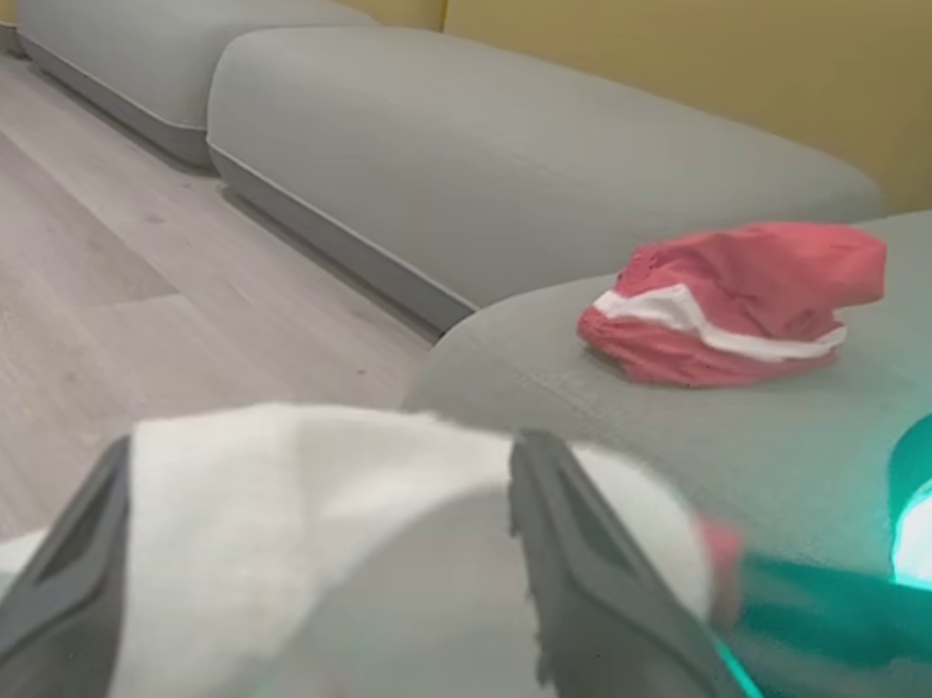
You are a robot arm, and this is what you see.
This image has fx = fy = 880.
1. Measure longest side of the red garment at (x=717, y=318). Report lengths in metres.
0.200 metres.
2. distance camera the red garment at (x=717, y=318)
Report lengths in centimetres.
61.3 centimetres.
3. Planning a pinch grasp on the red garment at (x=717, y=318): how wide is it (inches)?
4.2 inches.
